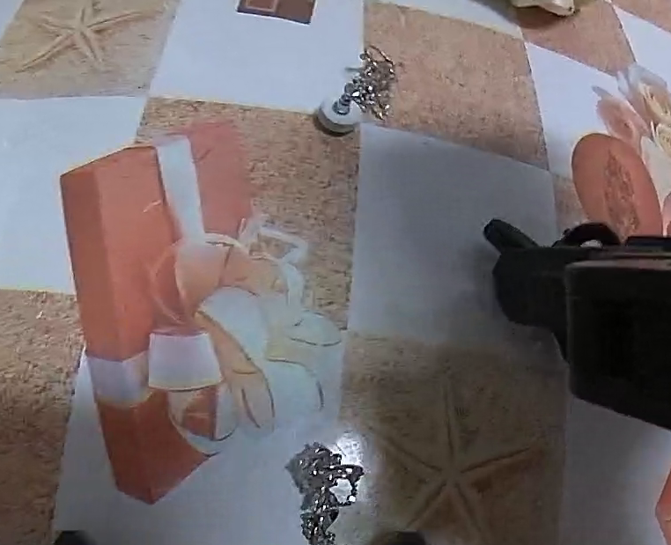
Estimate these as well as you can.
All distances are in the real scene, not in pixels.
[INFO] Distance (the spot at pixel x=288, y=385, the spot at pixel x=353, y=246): 4 cm
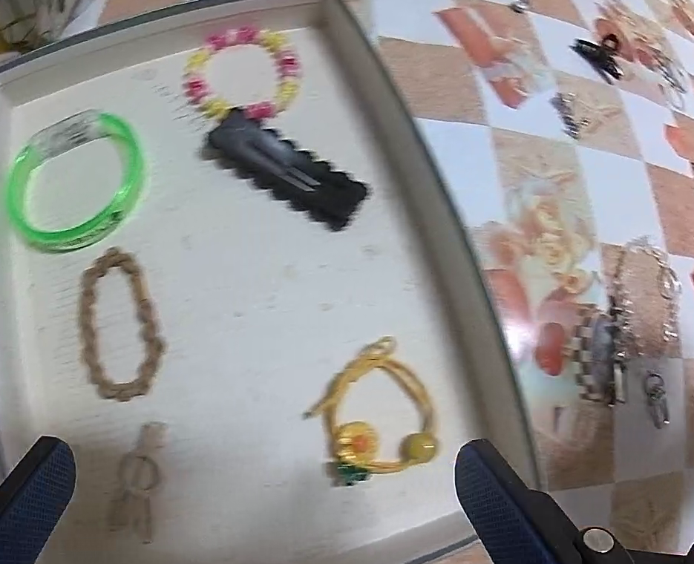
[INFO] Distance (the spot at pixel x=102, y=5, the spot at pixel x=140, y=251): 21 cm
